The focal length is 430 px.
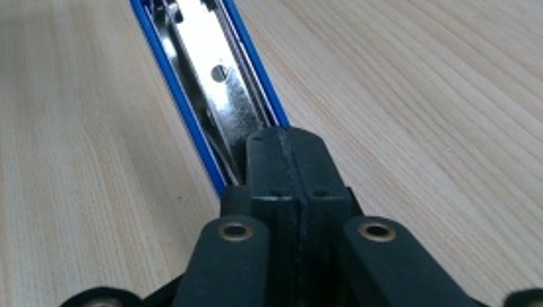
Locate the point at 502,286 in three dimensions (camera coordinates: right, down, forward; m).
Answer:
(0.077, 0.044, 0.149)

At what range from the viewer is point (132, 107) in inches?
8.26

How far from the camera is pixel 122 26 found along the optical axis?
0.831 feet

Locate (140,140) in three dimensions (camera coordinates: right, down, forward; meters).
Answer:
(-0.061, -0.006, 0.196)

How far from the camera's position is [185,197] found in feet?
0.577

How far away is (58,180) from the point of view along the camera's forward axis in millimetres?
184

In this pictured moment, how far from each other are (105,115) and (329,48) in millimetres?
122

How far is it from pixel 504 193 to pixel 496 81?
65mm

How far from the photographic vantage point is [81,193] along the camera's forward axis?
0.587ft

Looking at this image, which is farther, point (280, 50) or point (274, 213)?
point (280, 50)

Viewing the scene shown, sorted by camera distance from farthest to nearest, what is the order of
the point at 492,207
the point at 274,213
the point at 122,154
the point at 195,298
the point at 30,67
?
the point at 30,67
the point at 122,154
the point at 492,207
the point at 274,213
the point at 195,298

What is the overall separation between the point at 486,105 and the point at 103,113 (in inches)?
7.19

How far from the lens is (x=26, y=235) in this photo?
16.8cm

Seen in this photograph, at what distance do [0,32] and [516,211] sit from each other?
0.296 m

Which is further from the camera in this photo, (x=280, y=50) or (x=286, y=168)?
(x=280, y=50)

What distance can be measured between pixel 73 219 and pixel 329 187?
0.132 meters

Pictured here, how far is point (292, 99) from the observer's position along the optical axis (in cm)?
20.8

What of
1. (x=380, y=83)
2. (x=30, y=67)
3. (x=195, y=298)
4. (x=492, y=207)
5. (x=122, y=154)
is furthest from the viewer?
(x=30, y=67)

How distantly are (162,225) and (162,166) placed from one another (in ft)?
0.097

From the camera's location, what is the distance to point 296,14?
9.89 inches

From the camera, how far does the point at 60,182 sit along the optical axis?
183 mm

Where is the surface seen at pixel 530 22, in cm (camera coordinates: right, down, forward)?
(13.9, -7.1, 23.5)

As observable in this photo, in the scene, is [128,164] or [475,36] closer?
[128,164]
